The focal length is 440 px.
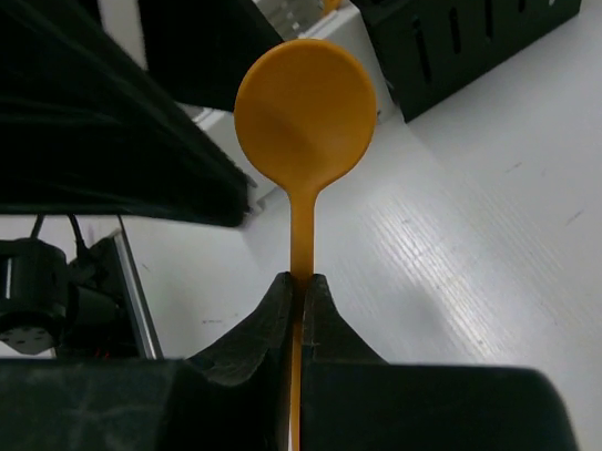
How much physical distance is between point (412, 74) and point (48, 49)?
0.331 m

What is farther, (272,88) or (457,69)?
(457,69)

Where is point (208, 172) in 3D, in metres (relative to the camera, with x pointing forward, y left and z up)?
(0.102, 0.021, 0.012)

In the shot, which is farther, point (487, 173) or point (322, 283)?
point (487, 173)

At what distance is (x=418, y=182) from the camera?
39.7cm

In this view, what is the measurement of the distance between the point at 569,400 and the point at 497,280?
0.314ft

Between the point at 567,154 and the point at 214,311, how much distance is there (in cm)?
34.9

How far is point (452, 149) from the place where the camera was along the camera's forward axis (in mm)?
396

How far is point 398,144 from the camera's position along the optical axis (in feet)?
1.379

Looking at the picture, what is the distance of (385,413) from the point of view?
0.101ft

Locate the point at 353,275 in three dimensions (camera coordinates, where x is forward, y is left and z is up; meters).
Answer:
(0.389, -0.047, -0.045)

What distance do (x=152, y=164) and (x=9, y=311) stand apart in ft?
1.037

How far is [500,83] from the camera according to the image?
40.1 cm

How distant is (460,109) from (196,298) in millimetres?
320

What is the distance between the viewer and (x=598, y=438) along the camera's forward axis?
0.275 meters

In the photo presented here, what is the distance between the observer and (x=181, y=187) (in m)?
0.106

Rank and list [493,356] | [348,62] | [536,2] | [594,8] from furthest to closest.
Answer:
[594,8], [536,2], [493,356], [348,62]

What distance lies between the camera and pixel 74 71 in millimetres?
96

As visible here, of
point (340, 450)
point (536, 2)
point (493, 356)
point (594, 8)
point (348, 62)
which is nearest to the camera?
point (340, 450)

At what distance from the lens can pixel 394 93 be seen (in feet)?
1.280

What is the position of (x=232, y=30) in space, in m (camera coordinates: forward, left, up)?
(0.156, 0.024, 0.069)

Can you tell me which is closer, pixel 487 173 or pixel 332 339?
pixel 332 339

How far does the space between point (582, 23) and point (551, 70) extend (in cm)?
5.6
